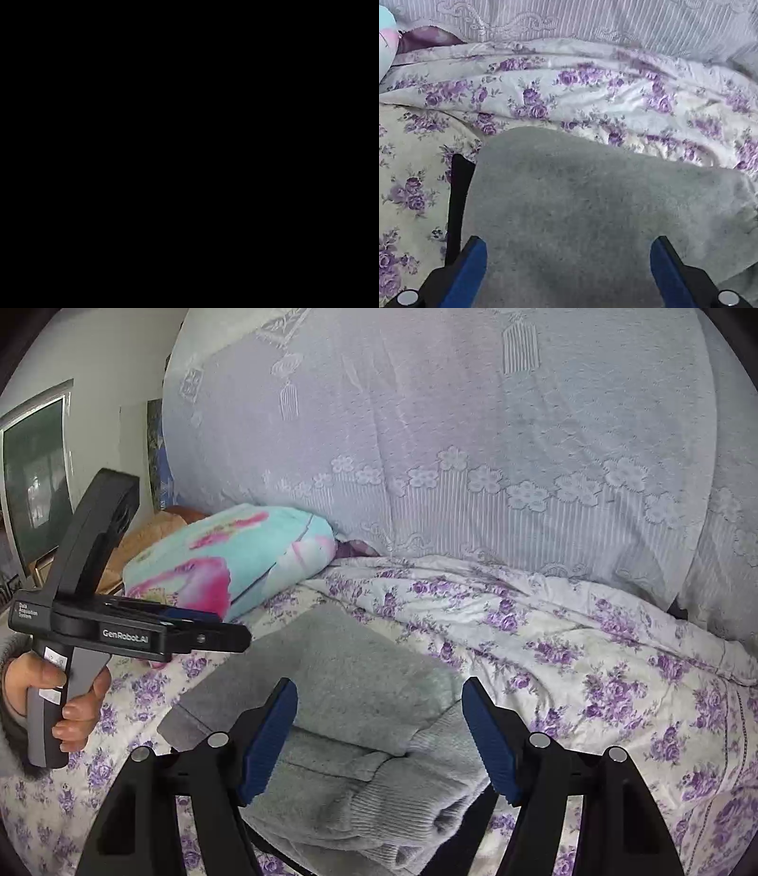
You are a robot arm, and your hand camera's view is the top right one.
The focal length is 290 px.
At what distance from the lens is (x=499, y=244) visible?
165mm

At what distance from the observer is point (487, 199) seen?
18.4cm

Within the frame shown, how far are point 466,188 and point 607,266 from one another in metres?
0.134

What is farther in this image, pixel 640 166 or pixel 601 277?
pixel 640 166

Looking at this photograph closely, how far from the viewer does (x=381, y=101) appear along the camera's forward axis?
317mm

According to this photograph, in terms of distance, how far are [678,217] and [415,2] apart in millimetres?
407

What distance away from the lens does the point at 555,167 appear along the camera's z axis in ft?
0.632

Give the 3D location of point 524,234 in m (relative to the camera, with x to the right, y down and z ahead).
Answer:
(-0.027, 0.049, 0.168)

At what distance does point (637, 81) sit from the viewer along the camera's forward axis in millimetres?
344

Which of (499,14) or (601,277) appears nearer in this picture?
(601,277)

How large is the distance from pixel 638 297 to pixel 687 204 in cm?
7.3

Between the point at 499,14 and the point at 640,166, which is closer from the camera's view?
the point at 640,166

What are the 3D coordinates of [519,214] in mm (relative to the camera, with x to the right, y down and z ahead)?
(-31, 38, 175)

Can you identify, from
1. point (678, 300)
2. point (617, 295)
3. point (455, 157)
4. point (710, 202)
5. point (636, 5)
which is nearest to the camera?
point (678, 300)

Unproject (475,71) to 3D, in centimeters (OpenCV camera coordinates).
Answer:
(-11.4, -10.3, 33.2)

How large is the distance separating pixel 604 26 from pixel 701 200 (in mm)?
258

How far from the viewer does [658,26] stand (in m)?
0.333

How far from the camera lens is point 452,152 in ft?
1.014

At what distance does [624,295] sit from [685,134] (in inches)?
9.17

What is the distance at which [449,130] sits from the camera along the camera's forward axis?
325 mm

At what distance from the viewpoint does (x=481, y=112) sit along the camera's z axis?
327 mm

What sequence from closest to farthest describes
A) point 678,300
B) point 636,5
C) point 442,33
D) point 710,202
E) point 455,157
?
1. point 678,300
2. point 710,202
3. point 455,157
4. point 636,5
5. point 442,33

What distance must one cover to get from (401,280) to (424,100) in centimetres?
21.0
